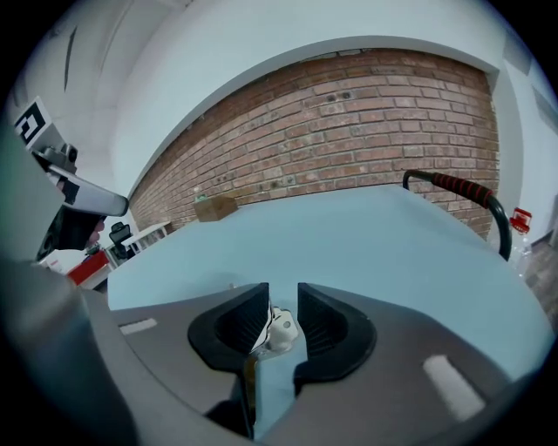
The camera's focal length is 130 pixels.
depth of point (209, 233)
The range from the camera to point (209, 233) is 0.480 m.
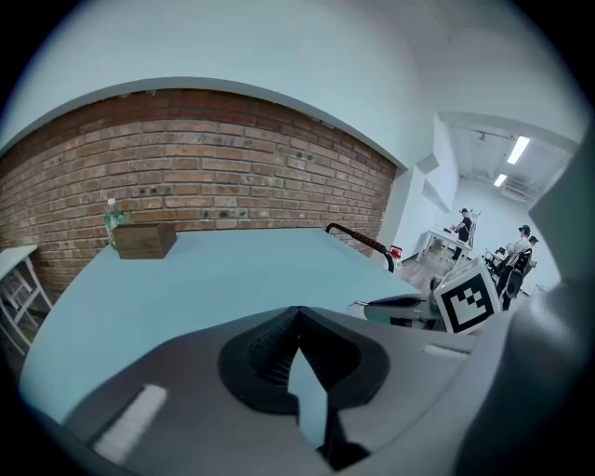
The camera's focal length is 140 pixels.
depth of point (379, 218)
The range from the camera to point (379, 218) is 1.337 m.
